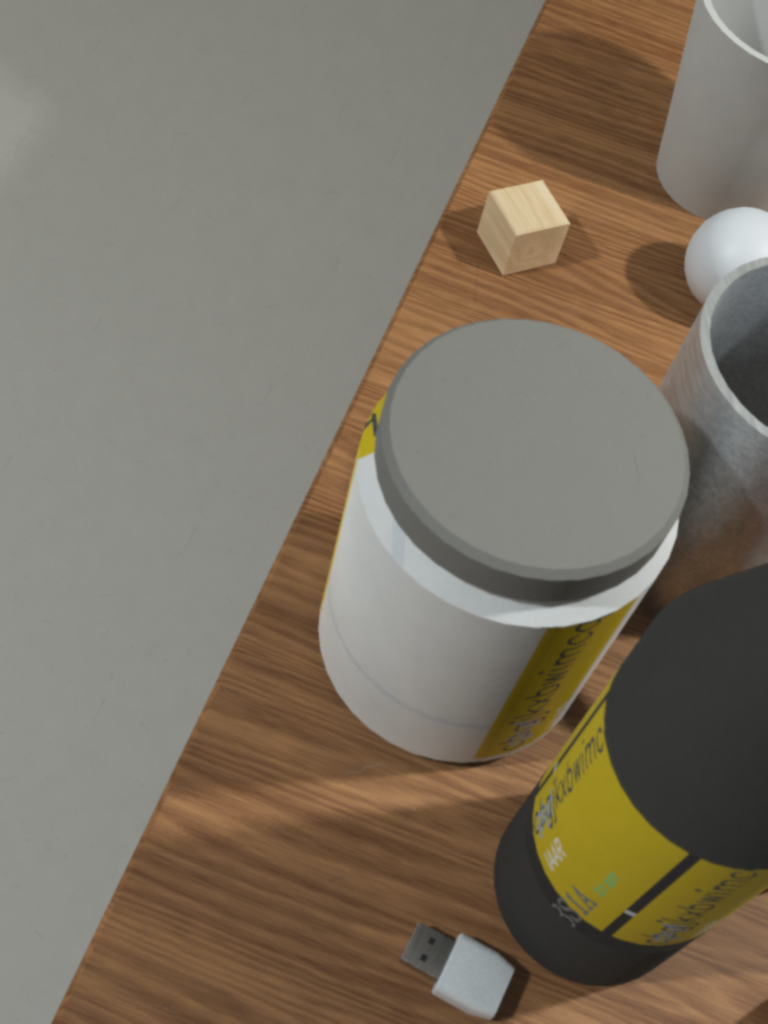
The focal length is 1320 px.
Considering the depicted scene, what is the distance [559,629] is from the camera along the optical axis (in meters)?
0.334

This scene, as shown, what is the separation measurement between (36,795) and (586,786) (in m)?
0.791

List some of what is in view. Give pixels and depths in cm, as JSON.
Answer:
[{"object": "jar", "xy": [497, 535], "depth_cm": 32.0}]

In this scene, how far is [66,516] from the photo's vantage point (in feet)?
3.788

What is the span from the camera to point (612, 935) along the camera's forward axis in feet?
1.129

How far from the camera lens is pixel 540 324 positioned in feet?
1.173

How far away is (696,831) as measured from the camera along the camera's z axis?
0.920 feet

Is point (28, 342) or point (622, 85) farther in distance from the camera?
point (28, 342)

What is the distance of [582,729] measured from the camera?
0.324 m

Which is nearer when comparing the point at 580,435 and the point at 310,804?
the point at 580,435

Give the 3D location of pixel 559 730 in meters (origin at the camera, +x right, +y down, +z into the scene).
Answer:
(0.057, 0.070, 0.427)

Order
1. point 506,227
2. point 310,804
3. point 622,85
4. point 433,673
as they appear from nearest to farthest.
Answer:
point 433,673, point 310,804, point 506,227, point 622,85

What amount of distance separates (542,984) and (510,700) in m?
0.086

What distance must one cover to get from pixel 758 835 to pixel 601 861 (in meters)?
0.056

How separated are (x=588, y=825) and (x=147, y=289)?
1.064 metres

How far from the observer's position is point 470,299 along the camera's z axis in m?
0.518

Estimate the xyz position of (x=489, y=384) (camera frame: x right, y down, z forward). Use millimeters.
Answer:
(27, -33, 344)

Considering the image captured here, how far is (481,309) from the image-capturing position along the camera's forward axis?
1.694 feet
